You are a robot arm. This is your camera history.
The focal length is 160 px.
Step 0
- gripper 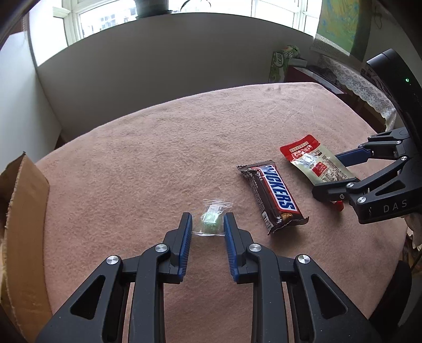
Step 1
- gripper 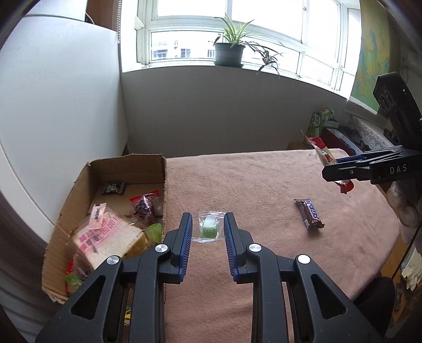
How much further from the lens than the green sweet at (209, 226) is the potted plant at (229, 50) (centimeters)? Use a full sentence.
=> Seen from the camera, the potted plant at (229, 50) lies further off than the green sweet at (209, 226) by about 44.6 cm.
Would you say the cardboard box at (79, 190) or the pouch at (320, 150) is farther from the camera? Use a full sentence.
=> Depth comparison of the cardboard box at (79, 190) and the pouch at (320, 150): the farther is the cardboard box.
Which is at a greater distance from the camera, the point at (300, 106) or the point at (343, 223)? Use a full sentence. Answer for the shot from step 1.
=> In terms of distance to the camera, between the point at (300, 106) and the point at (343, 223) the larger belongs to the point at (300, 106).
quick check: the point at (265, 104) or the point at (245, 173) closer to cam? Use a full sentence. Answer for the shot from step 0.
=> Looking at the point at (265, 104) and the point at (245, 173), the camera sits closer to the point at (245, 173).
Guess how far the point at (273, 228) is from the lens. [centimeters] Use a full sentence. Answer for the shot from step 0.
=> Looking through the camera, the point at (273, 228) is about 11.0 cm away.
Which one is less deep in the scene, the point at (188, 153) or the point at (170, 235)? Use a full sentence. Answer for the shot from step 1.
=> Looking at the point at (188, 153) and the point at (170, 235), what sits nearer the lens is the point at (170, 235).
